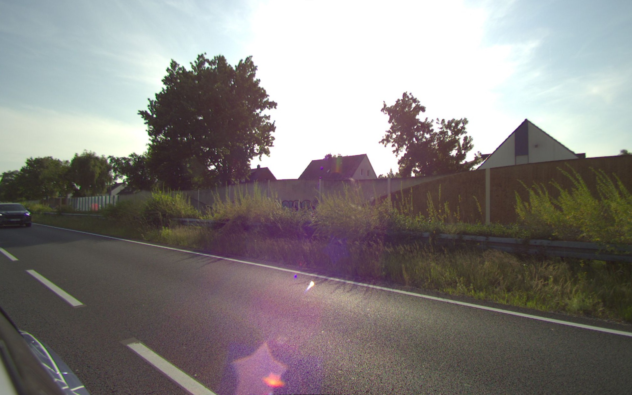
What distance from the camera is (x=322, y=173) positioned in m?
55.4

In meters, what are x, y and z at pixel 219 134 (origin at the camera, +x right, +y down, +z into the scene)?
(-10.71, -7.10, 38.48)

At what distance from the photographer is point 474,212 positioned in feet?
61.1

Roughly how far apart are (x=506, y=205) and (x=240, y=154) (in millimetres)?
29266

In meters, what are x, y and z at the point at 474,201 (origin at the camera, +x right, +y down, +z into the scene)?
(9.25, 0.31, 18.59)

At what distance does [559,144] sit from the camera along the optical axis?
3234 centimetres

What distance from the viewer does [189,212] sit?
52.6 feet

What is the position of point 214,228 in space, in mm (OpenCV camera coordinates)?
(-3952, 1271, 13392)

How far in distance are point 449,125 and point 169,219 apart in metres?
17.9

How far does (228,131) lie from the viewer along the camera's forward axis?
36766 millimetres

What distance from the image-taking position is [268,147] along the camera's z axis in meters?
49.2

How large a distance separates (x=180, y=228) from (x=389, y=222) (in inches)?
404

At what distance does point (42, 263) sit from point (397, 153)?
20400mm

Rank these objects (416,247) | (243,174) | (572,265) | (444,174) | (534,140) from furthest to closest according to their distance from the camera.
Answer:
(243,174), (534,140), (444,174), (416,247), (572,265)

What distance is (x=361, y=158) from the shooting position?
53046 mm

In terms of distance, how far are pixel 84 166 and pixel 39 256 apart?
80.4m

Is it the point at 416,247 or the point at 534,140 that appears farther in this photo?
the point at 534,140

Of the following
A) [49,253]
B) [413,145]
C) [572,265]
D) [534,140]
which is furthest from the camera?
[534,140]

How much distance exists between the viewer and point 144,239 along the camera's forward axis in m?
13.2

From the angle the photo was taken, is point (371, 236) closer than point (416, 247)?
No

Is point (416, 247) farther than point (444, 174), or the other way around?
point (444, 174)

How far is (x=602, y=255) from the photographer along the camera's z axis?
5.85 meters

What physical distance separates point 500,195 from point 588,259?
13.1 metres
